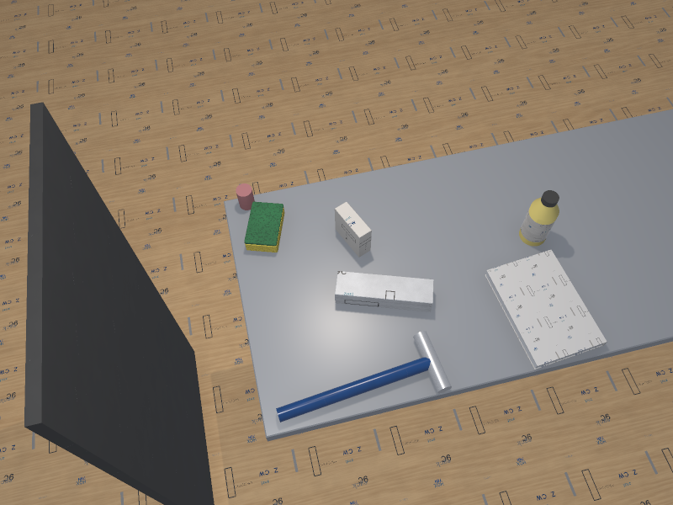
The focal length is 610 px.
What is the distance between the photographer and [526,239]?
47.92 inches

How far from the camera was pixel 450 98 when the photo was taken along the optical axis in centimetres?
245.8

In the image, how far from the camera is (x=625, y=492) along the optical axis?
1.700 meters

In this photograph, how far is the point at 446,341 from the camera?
112.7 cm

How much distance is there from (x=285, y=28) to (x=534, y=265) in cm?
191.5

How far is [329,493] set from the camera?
1714 mm

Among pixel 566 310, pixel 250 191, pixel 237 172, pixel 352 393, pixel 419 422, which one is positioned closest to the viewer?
pixel 352 393

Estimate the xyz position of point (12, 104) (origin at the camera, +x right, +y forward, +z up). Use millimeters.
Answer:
(-1322, 2490, 602)

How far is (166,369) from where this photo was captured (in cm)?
147.4

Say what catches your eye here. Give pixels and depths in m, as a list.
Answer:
- hammer [375, 381]: 1.065 m
- sponge [264, 226]: 1.223 m
- cylinder [245, 196]: 1.240 m
- book [544, 309]: 1.134 m

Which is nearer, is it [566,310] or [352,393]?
[352,393]

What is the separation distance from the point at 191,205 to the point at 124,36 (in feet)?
3.249

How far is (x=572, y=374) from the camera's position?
6.149ft

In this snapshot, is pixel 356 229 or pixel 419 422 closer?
pixel 356 229

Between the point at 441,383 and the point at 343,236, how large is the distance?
0.353 metres

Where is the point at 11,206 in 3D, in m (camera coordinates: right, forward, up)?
(-1.189, 2.234, 0.168)

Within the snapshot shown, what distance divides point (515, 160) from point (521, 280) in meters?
0.309

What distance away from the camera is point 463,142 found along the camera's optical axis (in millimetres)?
2342
